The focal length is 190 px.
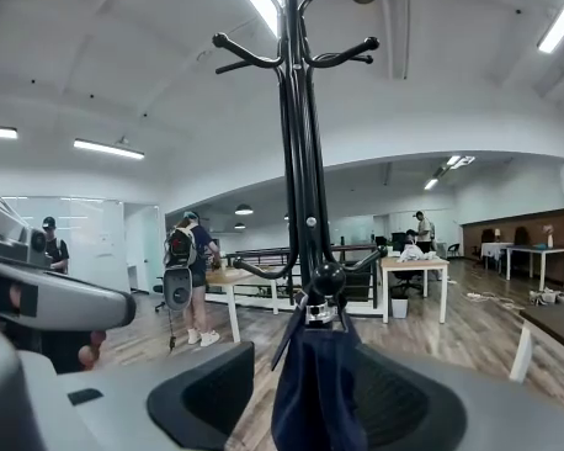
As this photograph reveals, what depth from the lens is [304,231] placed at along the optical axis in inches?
9.22

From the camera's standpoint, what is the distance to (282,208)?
4244 millimetres

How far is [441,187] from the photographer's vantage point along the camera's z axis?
400.9 cm

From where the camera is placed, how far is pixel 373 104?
2.281 m

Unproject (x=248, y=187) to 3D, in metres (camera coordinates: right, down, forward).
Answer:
(-0.566, -0.634, 3.118)

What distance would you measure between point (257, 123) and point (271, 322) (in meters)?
3.052

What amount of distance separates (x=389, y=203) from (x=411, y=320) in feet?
11.812

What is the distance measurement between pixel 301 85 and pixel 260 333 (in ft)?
7.582

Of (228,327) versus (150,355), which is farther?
(228,327)

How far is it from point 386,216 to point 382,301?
3.099 meters

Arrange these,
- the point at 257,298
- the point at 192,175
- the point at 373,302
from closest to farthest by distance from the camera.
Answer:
1. the point at 373,302
2. the point at 257,298
3. the point at 192,175

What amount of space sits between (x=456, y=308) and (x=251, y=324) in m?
2.823

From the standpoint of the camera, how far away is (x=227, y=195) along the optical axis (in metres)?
3.363

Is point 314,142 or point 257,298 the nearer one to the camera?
point 314,142

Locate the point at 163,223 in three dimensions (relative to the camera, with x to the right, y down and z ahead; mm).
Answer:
(-2773, -113, 4006)

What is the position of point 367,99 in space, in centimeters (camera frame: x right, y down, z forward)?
(117.7, -186.4, 231.4)

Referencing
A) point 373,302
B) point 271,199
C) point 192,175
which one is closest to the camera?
point 373,302

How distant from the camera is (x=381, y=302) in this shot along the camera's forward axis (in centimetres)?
217.0

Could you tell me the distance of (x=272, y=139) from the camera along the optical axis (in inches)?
112.08

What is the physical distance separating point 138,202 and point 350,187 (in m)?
5.259

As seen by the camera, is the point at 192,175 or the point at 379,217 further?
the point at 379,217

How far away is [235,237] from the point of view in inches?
186.94

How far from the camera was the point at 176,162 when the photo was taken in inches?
153.36
